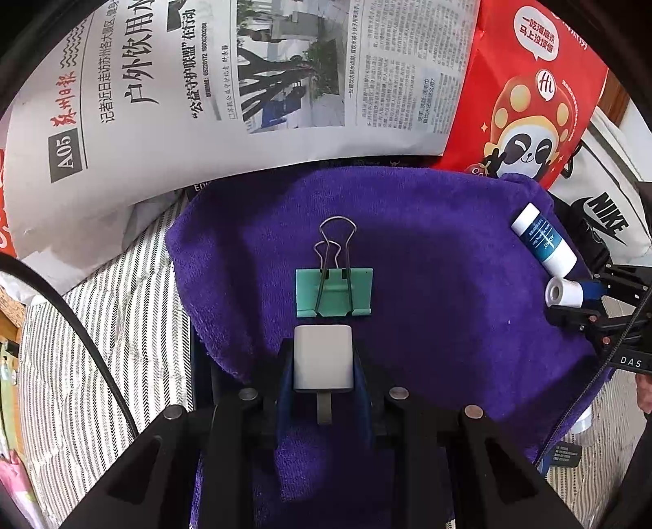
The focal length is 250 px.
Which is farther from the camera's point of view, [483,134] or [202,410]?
[483,134]

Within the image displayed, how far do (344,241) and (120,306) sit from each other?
0.17 m

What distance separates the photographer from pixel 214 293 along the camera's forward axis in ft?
0.36

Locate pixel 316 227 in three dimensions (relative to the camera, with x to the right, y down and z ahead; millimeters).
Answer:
(-4, -35, 161)

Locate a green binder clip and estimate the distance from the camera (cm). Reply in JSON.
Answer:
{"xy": [334, 291], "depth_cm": 13.1}

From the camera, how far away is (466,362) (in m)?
0.13

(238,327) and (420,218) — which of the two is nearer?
(238,327)

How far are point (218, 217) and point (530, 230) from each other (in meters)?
0.26

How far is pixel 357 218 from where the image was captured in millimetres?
168

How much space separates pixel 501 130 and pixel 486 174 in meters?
0.05

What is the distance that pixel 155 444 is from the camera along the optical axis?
0.05m

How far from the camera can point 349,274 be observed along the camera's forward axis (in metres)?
0.13

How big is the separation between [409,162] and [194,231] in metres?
0.16

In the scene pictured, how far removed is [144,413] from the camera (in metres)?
0.10

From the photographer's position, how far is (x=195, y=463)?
0.183ft

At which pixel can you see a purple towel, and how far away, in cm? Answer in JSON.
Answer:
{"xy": [448, 265], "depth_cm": 16.1}

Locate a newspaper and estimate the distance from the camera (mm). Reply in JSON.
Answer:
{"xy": [244, 81], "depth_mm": 92}

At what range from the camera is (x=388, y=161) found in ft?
0.55

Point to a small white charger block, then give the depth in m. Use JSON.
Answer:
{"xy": [323, 354], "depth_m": 0.101}

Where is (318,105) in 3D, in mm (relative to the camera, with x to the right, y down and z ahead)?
(-2, -99, 115)

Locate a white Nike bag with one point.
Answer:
(602,212)

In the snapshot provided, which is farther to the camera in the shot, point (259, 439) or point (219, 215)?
point (219, 215)
